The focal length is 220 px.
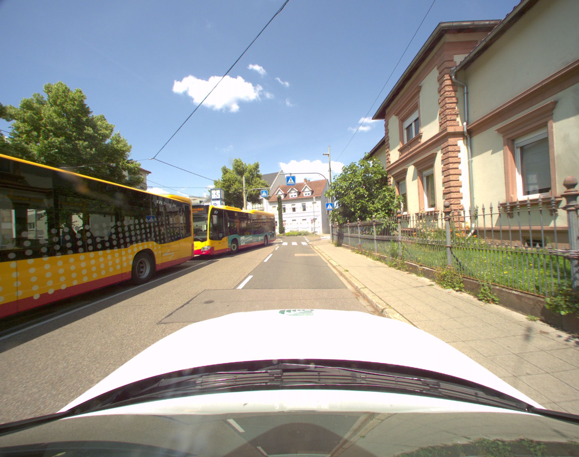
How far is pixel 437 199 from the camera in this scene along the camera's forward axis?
9536 millimetres

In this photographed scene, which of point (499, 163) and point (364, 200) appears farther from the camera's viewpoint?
point (364, 200)

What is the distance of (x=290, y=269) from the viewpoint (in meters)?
7.81

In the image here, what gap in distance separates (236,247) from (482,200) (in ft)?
40.8

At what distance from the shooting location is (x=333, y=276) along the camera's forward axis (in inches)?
265

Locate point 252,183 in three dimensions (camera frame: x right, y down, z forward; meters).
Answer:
(-5.64, -5.92, 30.04)

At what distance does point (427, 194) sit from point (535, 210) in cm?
862

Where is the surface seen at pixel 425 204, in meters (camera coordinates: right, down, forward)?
(6.56, -1.13, 10.78)

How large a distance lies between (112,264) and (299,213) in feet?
149

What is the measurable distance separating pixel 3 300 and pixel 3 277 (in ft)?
1.10

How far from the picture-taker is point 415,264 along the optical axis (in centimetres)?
577

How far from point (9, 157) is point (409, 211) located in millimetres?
13843

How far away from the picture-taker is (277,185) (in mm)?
57573

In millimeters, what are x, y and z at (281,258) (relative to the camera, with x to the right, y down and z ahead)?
(-627, 1549, 10864)

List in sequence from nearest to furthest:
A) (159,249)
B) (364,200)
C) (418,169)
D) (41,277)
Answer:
(41,277), (159,249), (418,169), (364,200)

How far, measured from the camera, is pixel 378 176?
525 inches

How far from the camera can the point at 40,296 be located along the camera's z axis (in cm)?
379

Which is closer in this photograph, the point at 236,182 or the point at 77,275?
the point at 77,275

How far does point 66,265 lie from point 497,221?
309 inches

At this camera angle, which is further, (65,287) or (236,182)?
(236,182)

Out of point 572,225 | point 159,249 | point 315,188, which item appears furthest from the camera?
point 315,188

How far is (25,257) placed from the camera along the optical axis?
3678 millimetres

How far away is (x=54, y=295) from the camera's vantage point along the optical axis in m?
4.03
